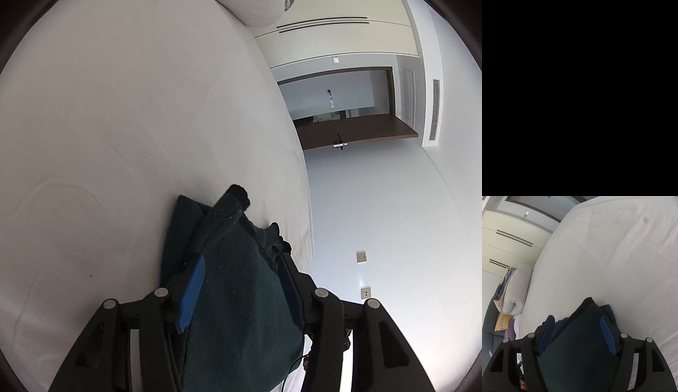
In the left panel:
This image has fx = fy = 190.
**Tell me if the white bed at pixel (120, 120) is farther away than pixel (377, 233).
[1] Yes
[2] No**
2

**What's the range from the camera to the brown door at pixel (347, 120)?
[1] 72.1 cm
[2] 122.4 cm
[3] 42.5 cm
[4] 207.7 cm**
4

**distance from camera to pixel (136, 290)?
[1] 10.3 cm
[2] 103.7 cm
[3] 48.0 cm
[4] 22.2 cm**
1

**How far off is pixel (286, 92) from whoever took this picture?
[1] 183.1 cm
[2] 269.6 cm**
2

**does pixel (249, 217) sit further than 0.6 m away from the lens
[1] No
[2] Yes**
1

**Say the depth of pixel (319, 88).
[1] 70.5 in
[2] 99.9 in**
2

